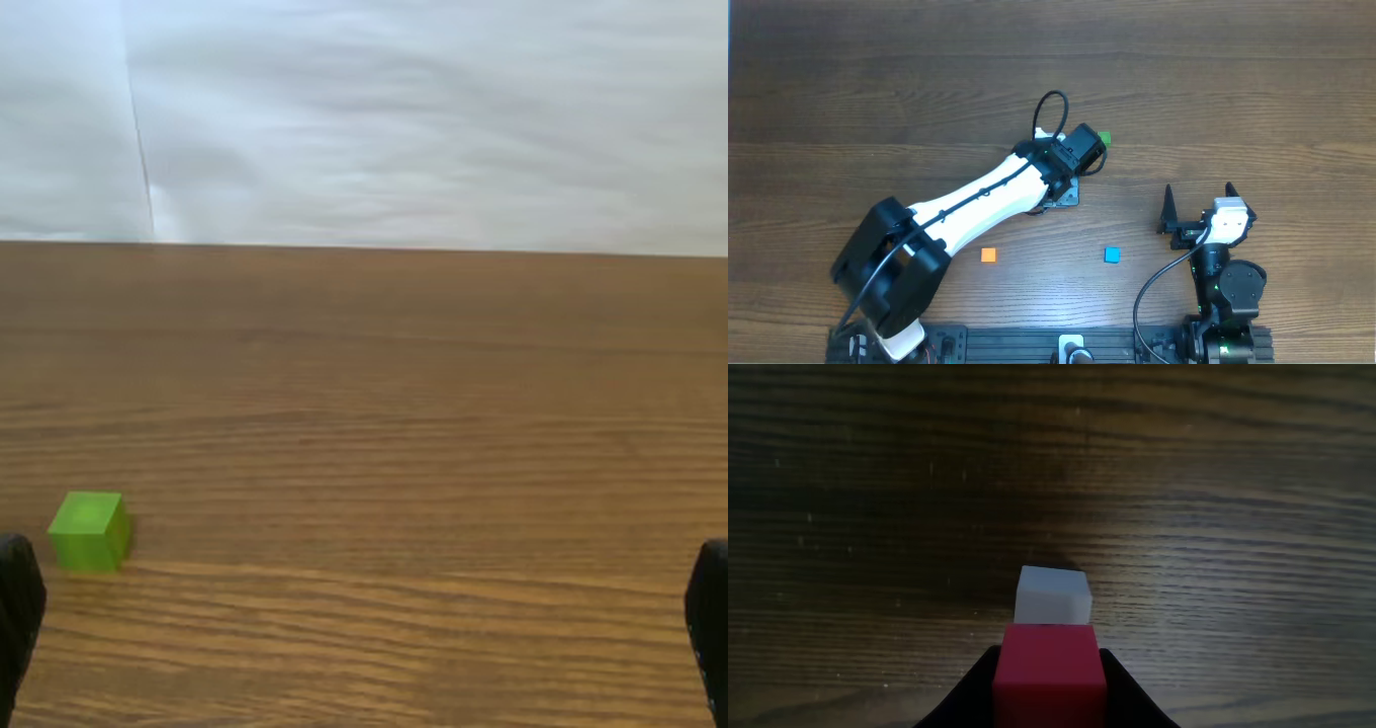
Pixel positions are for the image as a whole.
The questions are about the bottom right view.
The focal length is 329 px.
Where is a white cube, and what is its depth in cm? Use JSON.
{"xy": [1054, 596], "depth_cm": 11.3}
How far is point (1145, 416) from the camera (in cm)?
12.2
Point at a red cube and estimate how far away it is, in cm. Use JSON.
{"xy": [1051, 682], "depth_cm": 7.3}
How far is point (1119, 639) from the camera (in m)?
0.144
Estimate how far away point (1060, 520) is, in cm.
13.1
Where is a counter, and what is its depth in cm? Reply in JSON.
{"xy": [880, 484], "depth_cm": 12.8}
